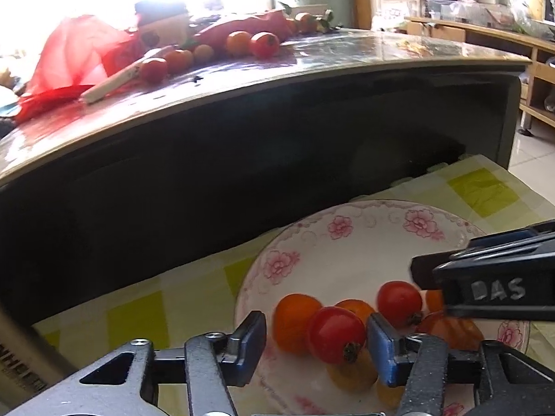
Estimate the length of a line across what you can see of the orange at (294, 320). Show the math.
Physical span ≈ 3.5 cm
Opposite edges: (285, 351), (302, 294)
Apparent span = √((302 − 285)² + (351 − 294)²) = 59 px
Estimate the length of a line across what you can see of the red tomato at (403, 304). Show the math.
Physical span ≈ 2.8 cm
Opposite edges: (376, 304), (422, 304)
Apparent span = 422 − 376 = 46 px
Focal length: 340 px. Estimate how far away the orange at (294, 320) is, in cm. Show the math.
Distance from the camera = focal length × physical span / apparent span = 340 × 3.5 / 59 = 20.2 cm
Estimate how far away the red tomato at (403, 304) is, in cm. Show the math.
Distance from the camera = focal length × physical span / apparent span = 340 × 2.8 / 46 = 20.7 cm
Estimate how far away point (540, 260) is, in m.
0.075
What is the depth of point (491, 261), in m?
0.096
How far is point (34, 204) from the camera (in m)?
0.180
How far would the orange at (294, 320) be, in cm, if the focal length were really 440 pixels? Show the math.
Distance from the camera = focal length × physical span / apparent span = 440 × 3.5 / 59 = 26.1 cm
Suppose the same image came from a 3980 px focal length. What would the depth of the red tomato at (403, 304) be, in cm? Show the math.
Distance from the camera = focal length × physical span / apparent span = 3980 × 2.8 / 46 = 242.3 cm
